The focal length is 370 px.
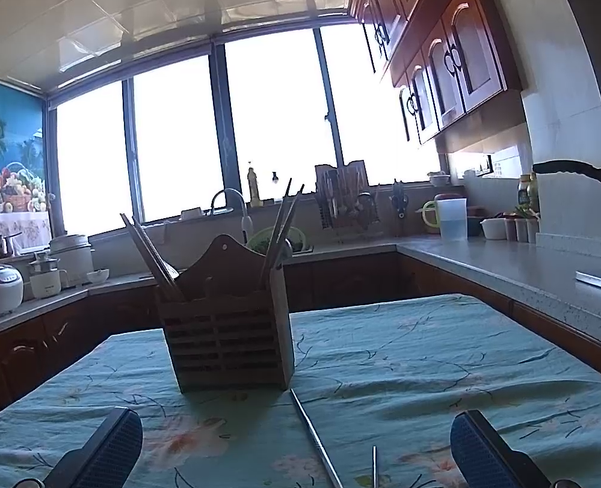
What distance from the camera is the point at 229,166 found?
2226 mm

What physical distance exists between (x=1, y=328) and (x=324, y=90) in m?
2.12

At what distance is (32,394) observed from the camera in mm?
440

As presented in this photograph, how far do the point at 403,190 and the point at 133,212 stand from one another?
5.467ft

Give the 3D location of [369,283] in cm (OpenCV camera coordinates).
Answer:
(28.5, 15.8, 150.2)

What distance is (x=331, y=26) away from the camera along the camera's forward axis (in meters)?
2.18

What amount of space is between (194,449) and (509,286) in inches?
21.05

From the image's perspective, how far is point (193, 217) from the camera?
209.7 cm

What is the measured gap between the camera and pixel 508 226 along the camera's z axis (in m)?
1.12

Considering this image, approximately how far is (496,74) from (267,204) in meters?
1.43

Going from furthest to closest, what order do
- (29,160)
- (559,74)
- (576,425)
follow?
(29,160) → (559,74) → (576,425)

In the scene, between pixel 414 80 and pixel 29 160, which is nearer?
pixel 414 80

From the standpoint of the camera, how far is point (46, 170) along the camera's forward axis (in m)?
2.19

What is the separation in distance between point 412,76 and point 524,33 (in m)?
0.94

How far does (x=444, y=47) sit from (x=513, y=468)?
1507mm

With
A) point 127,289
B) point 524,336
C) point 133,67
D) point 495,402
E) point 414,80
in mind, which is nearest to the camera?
point 495,402

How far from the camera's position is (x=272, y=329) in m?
0.40

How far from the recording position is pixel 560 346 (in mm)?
389

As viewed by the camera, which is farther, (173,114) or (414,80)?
(173,114)

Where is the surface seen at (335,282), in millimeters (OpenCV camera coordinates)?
(143, 158, 1509)

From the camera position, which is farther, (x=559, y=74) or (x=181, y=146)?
(x=181, y=146)

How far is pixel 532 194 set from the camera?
1.15 meters

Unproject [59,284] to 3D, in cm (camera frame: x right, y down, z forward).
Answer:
(-120.6, 15.9, 157.1)
